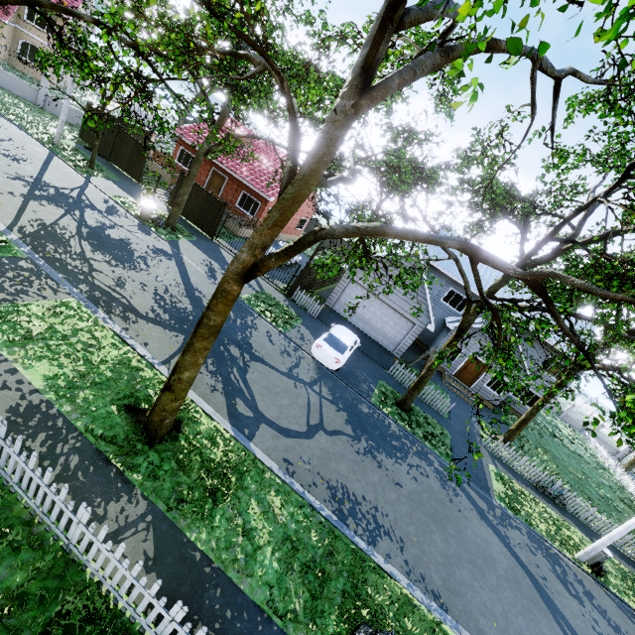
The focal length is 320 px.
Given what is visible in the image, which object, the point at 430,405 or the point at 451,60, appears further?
the point at 430,405

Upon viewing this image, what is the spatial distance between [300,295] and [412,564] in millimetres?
15337

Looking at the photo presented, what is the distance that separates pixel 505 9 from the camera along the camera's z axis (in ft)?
8.15

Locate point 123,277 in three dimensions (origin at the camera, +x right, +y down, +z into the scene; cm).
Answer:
(-757, -157, 1240)

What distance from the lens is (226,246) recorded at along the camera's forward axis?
2155cm

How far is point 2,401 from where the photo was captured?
641 centimetres

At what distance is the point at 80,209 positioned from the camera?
49.0 ft

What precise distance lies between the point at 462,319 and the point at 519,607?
980 centimetres

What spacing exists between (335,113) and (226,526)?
8.22 m

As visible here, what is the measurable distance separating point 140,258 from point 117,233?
211cm

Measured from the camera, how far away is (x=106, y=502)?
19.6 feet

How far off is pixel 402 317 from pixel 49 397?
17.2 m

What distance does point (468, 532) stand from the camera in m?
11.2

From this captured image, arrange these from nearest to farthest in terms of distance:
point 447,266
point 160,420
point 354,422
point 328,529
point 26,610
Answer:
point 26,610
point 160,420
point 328,529
point 354,422
point 447,266

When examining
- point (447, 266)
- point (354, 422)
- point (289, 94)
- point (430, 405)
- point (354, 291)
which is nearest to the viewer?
point (289, 94)

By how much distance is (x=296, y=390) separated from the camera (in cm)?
1254

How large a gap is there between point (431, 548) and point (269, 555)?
222 inches

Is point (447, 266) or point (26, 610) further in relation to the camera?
point (447, 266)

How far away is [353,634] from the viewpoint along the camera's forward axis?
6.31 m

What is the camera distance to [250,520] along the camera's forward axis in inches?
286

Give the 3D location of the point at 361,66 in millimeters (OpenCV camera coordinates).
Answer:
(683, -3874, 4910)

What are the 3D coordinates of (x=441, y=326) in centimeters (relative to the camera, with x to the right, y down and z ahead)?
(1041, 79, 2677)

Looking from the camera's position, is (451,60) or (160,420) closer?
(451,60)
